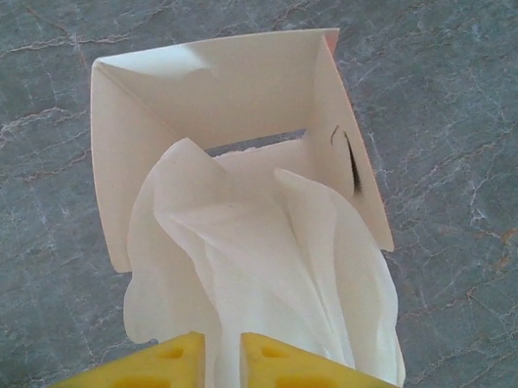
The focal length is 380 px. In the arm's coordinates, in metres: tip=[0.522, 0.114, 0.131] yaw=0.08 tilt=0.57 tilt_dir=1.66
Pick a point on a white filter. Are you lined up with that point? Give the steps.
White filter: at (280, 260)
Going straight down, the gripper lands at: (224, 298)
Error right in the picture ≈ 0.014 m
Error up in the picture ≈ 0.022 m
Picture right, in the arm's axes = (cos(yaw), sin(yaw)) = (cos(0.08), sin(0.08)) = (0.997, 0.080)
Picture up, in the arm's axes = (-sin(yaw), cos(yaw)) = (-0.080, 0.997)
Move = error right · picture right + error up · picture up = 0.014 · (0.997, 0.080) + 0.022 · (-0.080, 0.997) = (0.012, 0.023) m
New position = tip + move = (0.522, 0.114) + (0.012, 0.023) = (0.534, 0.137) m
Distance to move = √(0.012² + 0.023²) = 0.026 m
Lined up (within 0.02 m)? 0.026 ≥ 0.02, so no
